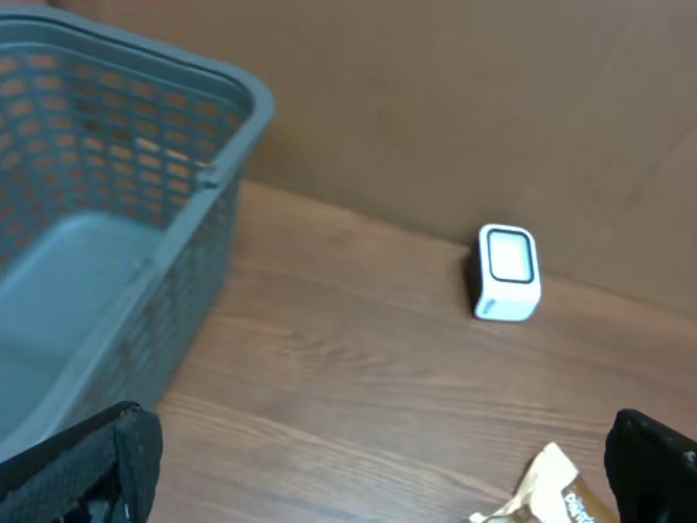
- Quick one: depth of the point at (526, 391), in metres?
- 0.617 metres
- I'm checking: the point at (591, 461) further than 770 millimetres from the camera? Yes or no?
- no
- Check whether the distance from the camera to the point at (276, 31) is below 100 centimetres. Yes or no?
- yes
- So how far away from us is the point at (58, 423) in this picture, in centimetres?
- 26.1 centimetres
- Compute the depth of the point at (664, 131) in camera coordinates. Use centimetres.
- 57.4 centimetres
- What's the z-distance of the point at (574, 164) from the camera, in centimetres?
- 64.2 centimetres
